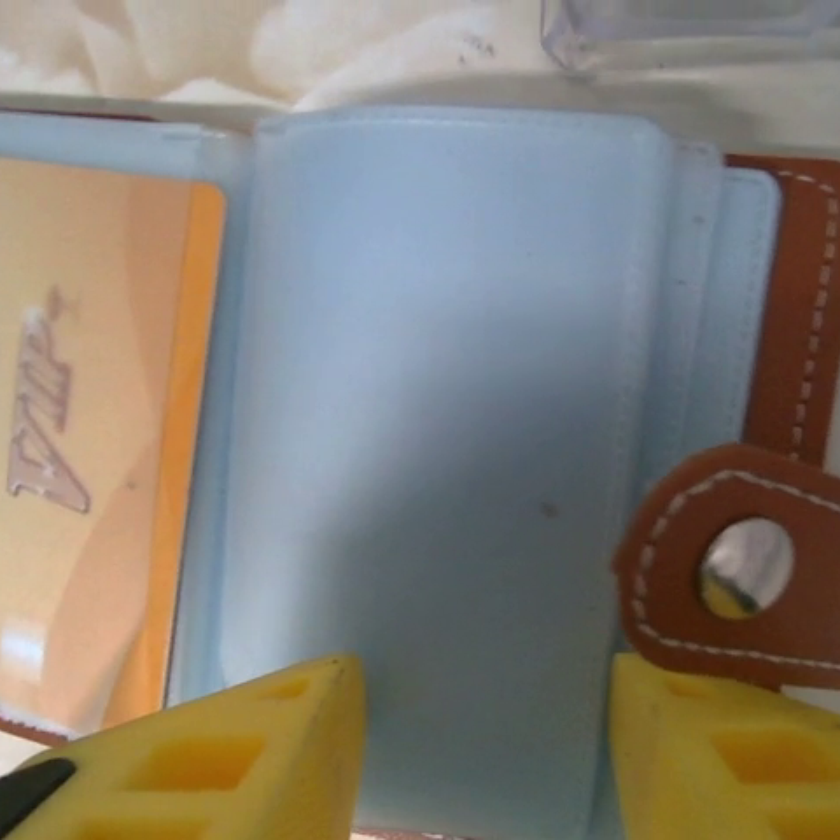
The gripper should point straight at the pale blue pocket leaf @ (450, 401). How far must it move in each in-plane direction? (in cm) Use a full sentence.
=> To face the pale blue pocket leaf @ (450, 401) head-on, the hand should translate 0.5 cm left and 3.8 cm up.
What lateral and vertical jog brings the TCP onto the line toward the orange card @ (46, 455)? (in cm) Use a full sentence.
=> To aim the arm at the orange card @ (46, 455), jog it 6.9 cm left and 2.2 cm up.
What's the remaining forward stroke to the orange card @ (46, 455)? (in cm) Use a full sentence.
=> The forward distance from the fingertips along the gripper's pointing direction to the orange card @ (46, 455) is 2.6 cm.
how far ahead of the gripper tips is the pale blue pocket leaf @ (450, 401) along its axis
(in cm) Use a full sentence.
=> Along the gripper's pointing direction, the pale blue pocket leaf @ (450, 401) lies ahead of the fingertips by 0.9 cm.
